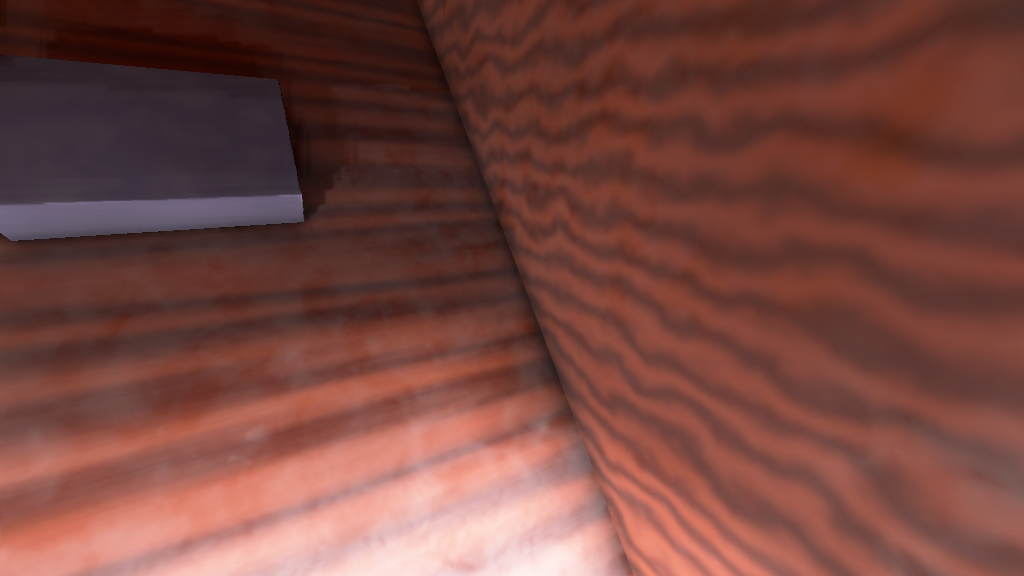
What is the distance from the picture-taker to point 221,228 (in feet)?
1.287

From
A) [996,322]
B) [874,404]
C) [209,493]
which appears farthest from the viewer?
[209,493]

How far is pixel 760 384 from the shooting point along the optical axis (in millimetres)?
258

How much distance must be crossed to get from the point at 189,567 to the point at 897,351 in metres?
0.475

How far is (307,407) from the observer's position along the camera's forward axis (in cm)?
35.5

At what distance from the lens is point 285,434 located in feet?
1.116

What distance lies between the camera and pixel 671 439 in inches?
13.08

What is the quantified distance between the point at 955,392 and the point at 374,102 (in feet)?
2.040

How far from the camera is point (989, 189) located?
0.532 feet

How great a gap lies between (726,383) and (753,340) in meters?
0.041

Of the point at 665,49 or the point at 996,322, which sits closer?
the point at 996,322

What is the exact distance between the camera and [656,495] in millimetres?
358

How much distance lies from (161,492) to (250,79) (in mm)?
405

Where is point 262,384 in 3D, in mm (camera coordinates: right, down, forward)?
(-226, 87, 349)

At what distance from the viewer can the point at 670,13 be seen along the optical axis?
0.895 feet

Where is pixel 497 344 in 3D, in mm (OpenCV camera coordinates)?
(-17, 67, 457)

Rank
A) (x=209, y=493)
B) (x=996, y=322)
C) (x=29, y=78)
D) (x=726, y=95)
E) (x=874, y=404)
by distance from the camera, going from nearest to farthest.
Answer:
(x=996, y=322)
(x=874, y=404)
(x=726, y=95)
(x=209, y=493)
(x=29, y=78)

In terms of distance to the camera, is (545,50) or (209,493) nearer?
(209,493)

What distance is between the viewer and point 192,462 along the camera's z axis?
1.014 feet

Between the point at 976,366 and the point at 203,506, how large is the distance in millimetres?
486

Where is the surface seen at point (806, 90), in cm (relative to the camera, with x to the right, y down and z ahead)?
(16.2, -10.8, 21.2)

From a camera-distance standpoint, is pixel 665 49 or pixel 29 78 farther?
pixel 29 78

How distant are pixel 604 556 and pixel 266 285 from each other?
444 mm
